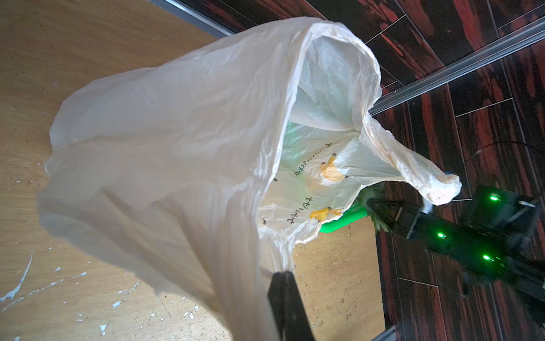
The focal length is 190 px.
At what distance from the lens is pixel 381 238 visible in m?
0.687

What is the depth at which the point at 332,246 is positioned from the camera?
534 millimetres

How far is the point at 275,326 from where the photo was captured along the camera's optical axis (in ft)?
0.210

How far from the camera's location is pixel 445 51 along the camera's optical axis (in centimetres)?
50.9

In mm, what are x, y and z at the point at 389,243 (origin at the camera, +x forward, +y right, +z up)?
(665, 382, -230)

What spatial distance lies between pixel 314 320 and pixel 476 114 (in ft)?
2.168

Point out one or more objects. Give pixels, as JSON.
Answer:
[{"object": "plastic bag", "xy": [177, 132]}]

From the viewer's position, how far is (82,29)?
0.288m

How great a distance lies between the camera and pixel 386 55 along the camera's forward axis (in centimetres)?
51.8

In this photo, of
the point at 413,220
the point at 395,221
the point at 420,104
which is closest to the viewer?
the point at 413,220

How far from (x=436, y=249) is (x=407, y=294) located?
402 mm

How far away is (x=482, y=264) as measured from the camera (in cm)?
27.6

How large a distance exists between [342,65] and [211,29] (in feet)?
1.283

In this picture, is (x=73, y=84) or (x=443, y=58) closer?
(x=73, y=84)

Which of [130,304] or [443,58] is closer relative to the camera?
[130,304]

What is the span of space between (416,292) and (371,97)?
0.672m

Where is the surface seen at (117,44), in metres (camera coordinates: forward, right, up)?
(0.311, -0.264, 0.196)

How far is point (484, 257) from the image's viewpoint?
0.275 m
